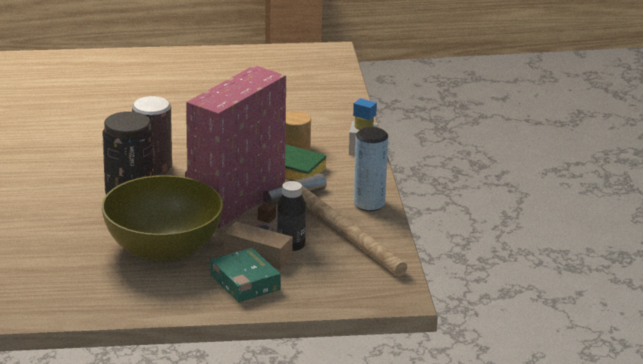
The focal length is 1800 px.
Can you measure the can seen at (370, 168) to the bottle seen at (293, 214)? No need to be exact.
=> The distance from the can seen at (370, 168) to the bottle seen at (293, 214) is 0.2 m.
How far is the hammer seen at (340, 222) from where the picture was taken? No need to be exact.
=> The depth of the hammer seen at (340, 222) is 2.9 m.
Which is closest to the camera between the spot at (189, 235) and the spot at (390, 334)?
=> The spot at (189, 235) and the spot at (390, 334) differ in depth, and the closer of them is the spot at (189, 235).
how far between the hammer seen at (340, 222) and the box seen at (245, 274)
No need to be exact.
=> Measured point to point, the hammer seen at (340, 222) and the box seen at (245, 274) are 0.2 m apart.
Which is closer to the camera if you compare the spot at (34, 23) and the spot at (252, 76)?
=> When the spot at (34, 23) and the spot at (252, 76) are compared by distance to the camera, the closer is the spot at (252, 76).
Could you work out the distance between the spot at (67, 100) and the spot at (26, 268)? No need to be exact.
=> The distance separating the spot at (67, 100) and the spot at (26, 268) is roughly 0.6 m.
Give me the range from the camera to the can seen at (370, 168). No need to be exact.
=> Measured from the camera, the can seen at (370, 168) is 2.9 m away.
